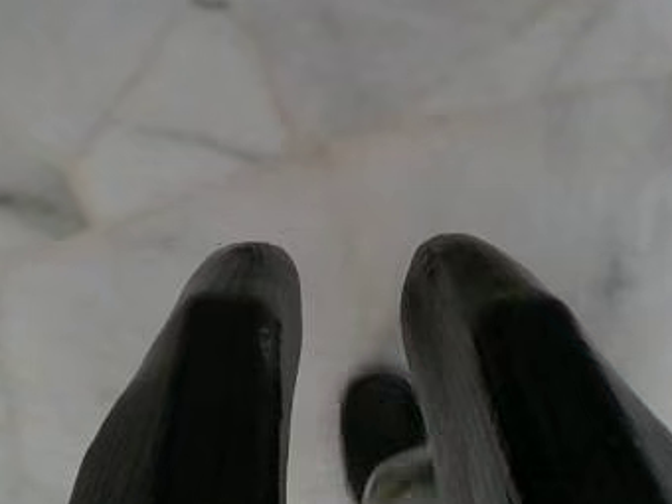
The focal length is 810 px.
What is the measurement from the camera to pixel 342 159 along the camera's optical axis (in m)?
0.724

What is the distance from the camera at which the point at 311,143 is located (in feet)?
2.383

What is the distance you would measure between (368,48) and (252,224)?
195 mm

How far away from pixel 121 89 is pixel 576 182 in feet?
1.390

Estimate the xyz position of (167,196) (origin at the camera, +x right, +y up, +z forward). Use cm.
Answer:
(-15.5, 5.0, 72.4)

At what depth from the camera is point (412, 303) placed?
0.110m

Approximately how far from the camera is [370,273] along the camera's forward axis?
28.14 inches

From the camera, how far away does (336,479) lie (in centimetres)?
69.9

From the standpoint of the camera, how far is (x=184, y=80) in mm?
737

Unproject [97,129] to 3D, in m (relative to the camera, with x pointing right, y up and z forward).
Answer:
(-0.223, 0.114, 0.735)

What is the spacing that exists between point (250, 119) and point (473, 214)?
21.9 cm

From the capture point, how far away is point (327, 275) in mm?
715

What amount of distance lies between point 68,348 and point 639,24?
0.593 m

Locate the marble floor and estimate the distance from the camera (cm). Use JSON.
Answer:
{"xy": [48, 36], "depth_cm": 76.1}

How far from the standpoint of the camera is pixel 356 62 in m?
0.734
